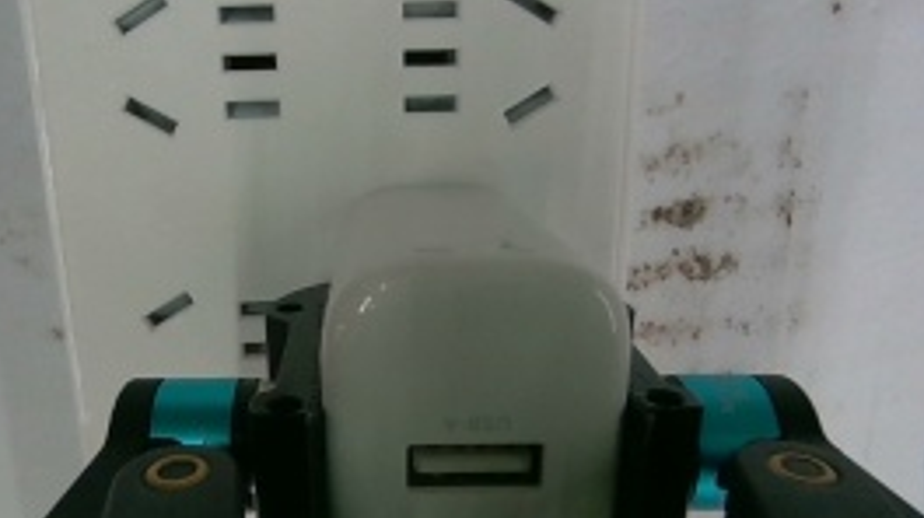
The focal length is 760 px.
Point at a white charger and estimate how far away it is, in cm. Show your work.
Pixel: (470, 411)
Endpoints: (327, 446), (617, 446)
Size in the image = 617 - 327 = 290 px
Actual size ≈ 2.9 cm
Distance from the camera = focal length × actual size / size in the image = 760 × 2.9 / 290 = 7.6 cm
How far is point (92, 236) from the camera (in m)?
0.111
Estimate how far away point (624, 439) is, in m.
0.079
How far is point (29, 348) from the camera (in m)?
0.144
